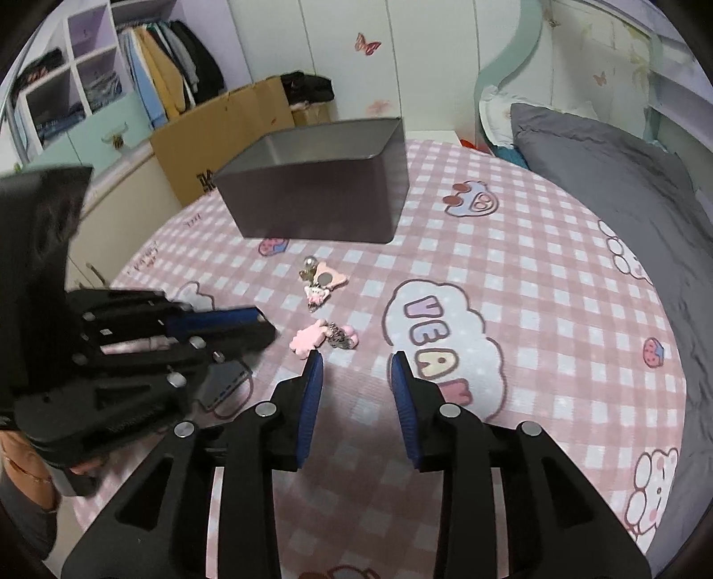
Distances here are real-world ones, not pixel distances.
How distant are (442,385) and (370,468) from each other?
0.168 ft

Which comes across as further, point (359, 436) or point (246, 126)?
point (246, 126)

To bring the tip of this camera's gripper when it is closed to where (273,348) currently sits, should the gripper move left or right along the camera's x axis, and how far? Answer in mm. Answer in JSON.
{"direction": "left", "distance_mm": 48}

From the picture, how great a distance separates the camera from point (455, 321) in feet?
0.47

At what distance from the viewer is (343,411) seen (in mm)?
122

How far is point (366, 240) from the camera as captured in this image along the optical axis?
195 millimetres

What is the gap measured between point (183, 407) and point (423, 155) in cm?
31.1

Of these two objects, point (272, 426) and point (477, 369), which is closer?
point (272, 426)

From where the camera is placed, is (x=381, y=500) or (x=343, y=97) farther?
(x=343, y=97)

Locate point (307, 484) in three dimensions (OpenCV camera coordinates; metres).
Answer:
(-0.022, 0.087, 0.100)

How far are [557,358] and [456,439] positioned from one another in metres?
0.09

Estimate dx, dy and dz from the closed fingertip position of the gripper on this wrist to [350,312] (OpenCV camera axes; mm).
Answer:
(-4, -24, 30)

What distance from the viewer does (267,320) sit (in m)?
0.15

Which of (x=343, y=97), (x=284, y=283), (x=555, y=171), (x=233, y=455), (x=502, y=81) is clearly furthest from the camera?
(x=343, y=97)

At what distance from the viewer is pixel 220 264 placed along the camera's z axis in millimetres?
216

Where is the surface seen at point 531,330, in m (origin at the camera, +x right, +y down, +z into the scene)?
(0.096, 0.022, 0.128)

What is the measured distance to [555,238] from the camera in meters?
0.17

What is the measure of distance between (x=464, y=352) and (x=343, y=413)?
6.7 centimetres

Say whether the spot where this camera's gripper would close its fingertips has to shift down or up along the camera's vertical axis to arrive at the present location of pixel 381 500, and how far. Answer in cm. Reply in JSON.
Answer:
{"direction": "down", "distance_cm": 5.2}

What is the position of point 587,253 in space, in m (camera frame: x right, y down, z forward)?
(0.177, -0.029, 0.153)

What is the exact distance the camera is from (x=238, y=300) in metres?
0.18

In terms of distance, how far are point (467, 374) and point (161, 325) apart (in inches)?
6.51

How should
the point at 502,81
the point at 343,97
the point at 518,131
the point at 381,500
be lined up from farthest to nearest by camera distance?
the point at 343,97, the point at 502,81, the point at 518,131, the point at 381,500

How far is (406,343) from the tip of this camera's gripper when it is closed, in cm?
2.9

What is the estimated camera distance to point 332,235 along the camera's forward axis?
20.2 centimetres

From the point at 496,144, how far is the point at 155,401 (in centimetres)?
121.0

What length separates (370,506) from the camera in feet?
0.29
